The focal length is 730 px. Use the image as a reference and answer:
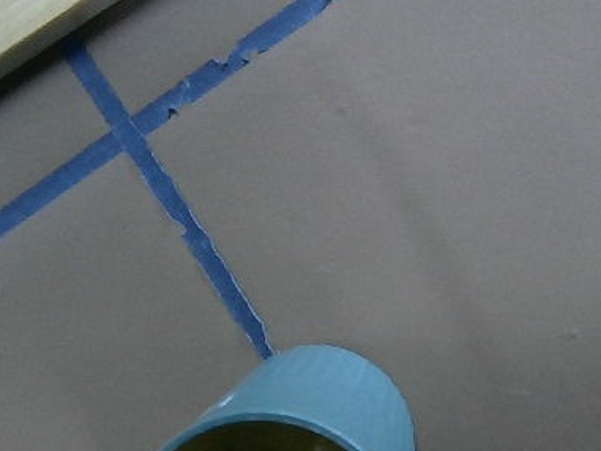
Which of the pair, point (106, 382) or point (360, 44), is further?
point (106, 382)

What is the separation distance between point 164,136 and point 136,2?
0.056 metres

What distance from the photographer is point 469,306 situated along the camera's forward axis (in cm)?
28.6

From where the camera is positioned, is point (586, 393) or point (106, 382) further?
point (106, 382)

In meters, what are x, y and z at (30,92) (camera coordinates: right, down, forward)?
(-0.112, -0.056, 0.313)

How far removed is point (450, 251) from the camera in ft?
0.939

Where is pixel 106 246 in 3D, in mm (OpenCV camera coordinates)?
(-81, 9, 310)

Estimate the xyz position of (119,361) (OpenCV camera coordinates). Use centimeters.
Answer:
(-7.6, 5.7, 31.2)

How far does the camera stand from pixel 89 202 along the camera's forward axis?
311 mm

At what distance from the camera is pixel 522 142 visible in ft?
0.917

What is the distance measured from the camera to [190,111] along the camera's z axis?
11.87 inches

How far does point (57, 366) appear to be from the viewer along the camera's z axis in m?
0.316

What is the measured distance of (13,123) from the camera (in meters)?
0.315

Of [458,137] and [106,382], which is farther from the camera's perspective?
[106,382]

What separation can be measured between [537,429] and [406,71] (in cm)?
15.1

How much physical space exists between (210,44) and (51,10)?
0.062 m

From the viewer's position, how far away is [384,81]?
0.287m

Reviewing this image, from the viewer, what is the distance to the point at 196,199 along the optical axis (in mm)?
303

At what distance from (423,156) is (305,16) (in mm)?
73

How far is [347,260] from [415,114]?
0.064 metres

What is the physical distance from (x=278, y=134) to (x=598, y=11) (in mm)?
133
